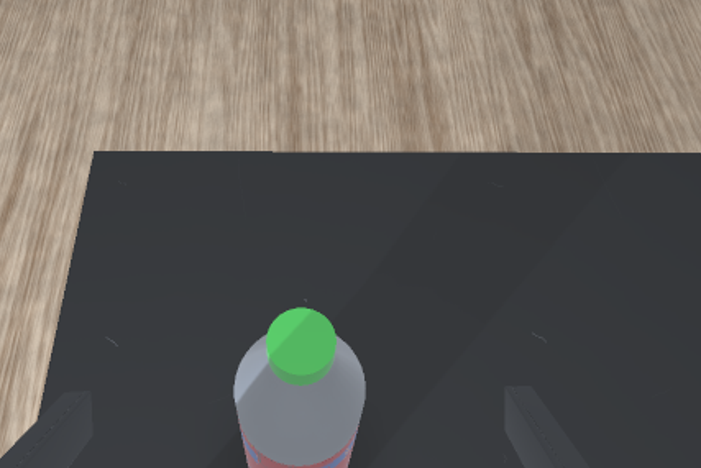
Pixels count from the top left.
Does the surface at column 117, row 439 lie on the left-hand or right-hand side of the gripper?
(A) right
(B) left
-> B
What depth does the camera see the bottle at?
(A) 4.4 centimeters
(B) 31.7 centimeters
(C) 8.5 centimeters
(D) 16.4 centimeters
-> B
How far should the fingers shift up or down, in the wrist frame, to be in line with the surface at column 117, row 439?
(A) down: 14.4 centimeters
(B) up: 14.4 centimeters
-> A
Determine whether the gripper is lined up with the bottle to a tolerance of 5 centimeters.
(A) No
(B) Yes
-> A
